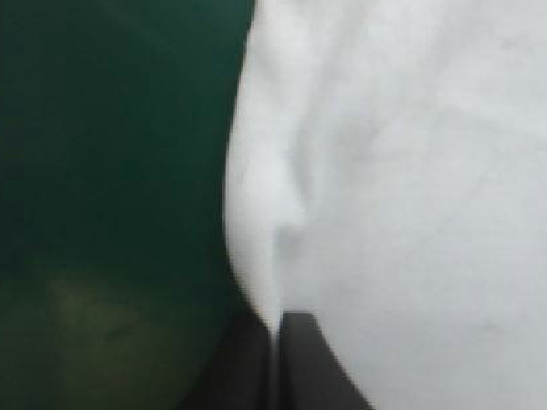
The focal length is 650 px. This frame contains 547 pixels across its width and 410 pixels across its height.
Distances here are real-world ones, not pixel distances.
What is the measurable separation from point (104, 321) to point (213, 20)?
0.192ft

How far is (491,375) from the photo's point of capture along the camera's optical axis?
4.93 inches

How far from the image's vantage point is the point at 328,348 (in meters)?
0.101

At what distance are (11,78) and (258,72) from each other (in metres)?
0.041

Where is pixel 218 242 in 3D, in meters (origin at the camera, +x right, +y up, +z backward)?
(-0.010, -0.007, -0.117)

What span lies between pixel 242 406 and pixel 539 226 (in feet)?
0.213

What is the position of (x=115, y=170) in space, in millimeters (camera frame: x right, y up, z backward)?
(-28, 6, -113)

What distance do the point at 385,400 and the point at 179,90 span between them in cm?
7.0

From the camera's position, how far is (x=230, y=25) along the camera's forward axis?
0.107m

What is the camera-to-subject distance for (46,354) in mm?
124

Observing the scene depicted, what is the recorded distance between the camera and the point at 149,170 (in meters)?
0.113

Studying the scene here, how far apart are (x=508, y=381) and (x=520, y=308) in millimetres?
15

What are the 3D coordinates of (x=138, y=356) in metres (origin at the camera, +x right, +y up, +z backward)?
(-0.025, -0.029, -0.124)

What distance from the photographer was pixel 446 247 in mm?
118

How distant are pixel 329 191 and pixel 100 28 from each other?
0.156 feet

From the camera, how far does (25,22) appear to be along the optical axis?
0.349 feet

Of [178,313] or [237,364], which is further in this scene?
[178,313]

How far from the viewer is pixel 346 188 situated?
0.116 m

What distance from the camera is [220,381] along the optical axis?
0.091m
